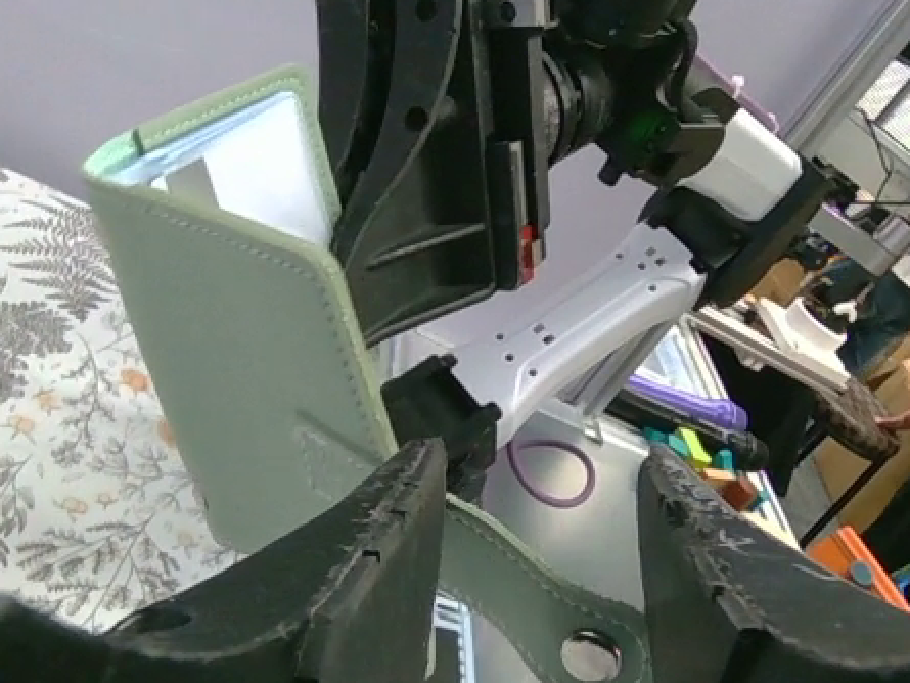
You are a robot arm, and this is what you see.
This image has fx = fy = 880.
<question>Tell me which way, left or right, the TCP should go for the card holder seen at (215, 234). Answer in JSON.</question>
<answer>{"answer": "left"}</answer>
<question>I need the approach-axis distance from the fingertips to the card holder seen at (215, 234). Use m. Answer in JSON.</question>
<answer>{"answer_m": 0.036}</answer>
